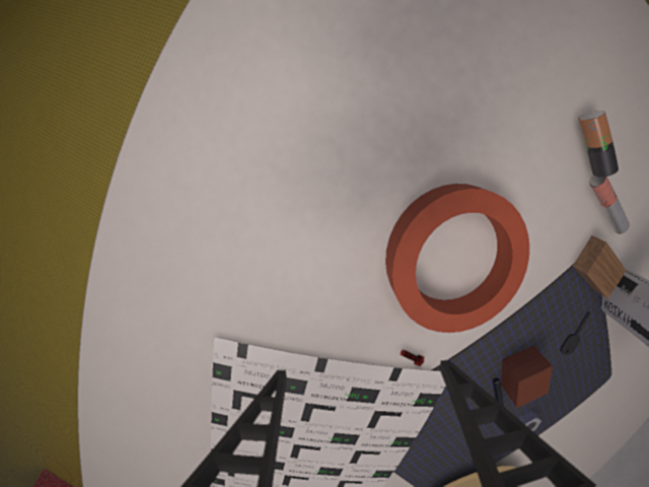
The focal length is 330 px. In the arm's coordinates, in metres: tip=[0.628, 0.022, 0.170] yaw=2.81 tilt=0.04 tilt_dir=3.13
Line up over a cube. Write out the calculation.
Cube: pixel (525, 375)
Going straight down, the gripper lands at: (342, 262)
Offset right in the image: about 0.158 m
Offset up in the image: about -0.105 m
Image right, in the arm's axes = (cos(yaw), sin(yaw)) = (cos(2.81), sin(2.81)) = (-0.946, 0.326)
Image up, in the arm's axes = (-sin(yaw), cos(yaw)) = (-0.326, -0.946)
Move = offset right * image right + offset up * image up = 0.158 * (-0.946, 0.326) + (-0.105) * (-0.326, -0.946) = (-0.115, 0.151) m
New position = tip + move = (0.628, 0.022) + (-0.115, 0.151) = (0.513, 0.173) m
Distance to move = sqrt((-0.115)^2 + 0.151^2) = 0.190 m
Lined up before moving (within 0.02 m)? 0.190 >= 0.02, so no
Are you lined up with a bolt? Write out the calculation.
Bolt: pixel (413, 357)
Going straight down, the gripper lands at: (342, 262)
Offset right in the image: about 0.057 m
Offset up in the image: about -0.086 m
Image right, in the arm's axes = (cos(yaw), sin(yaw)) = (cos(2.81), sin(2.81)) = (-0.946, 0.326)
Image up, in the arm's axes = (-sin(yaw), cos(yaw)) = (-0.326, -0.946)
Move = offset right * image right + offset up * image up = 0.057 * (-0.946, 0.326) + (-0.086) * (-0.326, -0.946) = (-0.026, 0.100) m
New position = tip + move = (0.628, 0.022) + (-0.026, 0.100) = (0.602, 0.122) m
Distance to move = sqrt((-0.026)^2 + 0.100^2) = 0.103 m
Lined up (within 0.02 m)? 0.103 >= 0.02, so no
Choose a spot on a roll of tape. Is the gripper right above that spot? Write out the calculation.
Roll of tape: pixel (494, 283)
Going straight down, the gripper lands at: (342, 262)
Offset right in the image: about 0.117 m
Offset up in the image: about -0.021 m
Image right, in the arm's axes = (cos(yaw), sin(yaw)) = (cos(2.81), sin(2.81)) = (-0.946, 0.326)
Image up, in the arm's axes = (-sin(yaw), cos(yaw)) = (-0.326, -0.946)
Move = offset right * image right + offset up * image up = 0.117 * (-0.946, 0.326) + (-0.021) * (-0.326, -0.946) = (-0.104, 0.058) m
New position = tip + move = (0.628, 0.022) + (-0.104, 0.058) = (0.524, 0.080) m
Distance to move = sqrt((-0.104)^2 + 0.058^2) = 0.119 m
Lined up (within 0.02 m)? 0.119 >= 0.02, so no
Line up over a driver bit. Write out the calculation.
Driver bit: pixel (498, 390)
Going straight down, the gripper lands at: (342, 262)
Offset right in the image: about 0.152 m
Offset up in the image: about -0.144 m
Image right, in the arm's axes = (cos(yaw), sin(yaw)) = (cos(2.81), sin(2.81)) = (-0.946, 0.326)
Image up, in the arm's axes = (-sin(yaw), cos(yaw)) = (-0.326, -0.946)
Move = offset right * image right + offset up * image up = 0.152 * (-0.946, 0.326) + (-0.144) * (-0.326, -0.946) = (-0.097, 0.186) m
New position = tip + move = (0.628, 0.022) + (-0.097, 0.186) = (0.531, 0.208) m
Distance to move = sqrt((-0.097)^2 + 0.186^2) = 0.210 m
Lined up before moving (within 0.02 m)? 0.210 >= 0.02, so no
